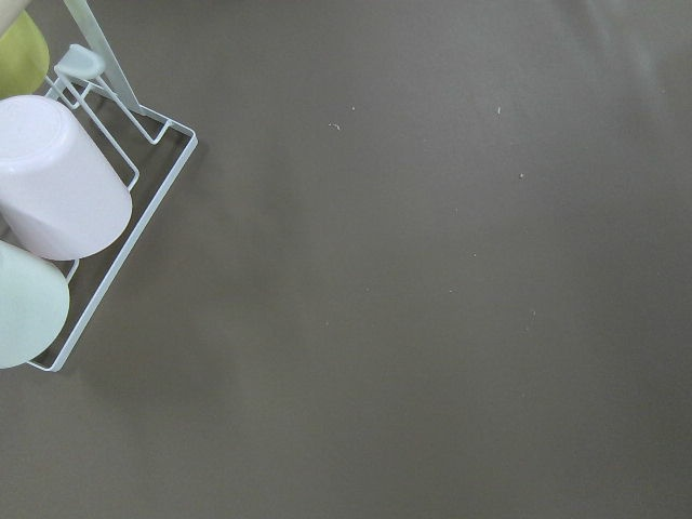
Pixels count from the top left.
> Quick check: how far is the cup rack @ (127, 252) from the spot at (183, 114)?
Approximately 13.7 centimeters.
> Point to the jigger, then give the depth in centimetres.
The camera can't see the jigger from here.
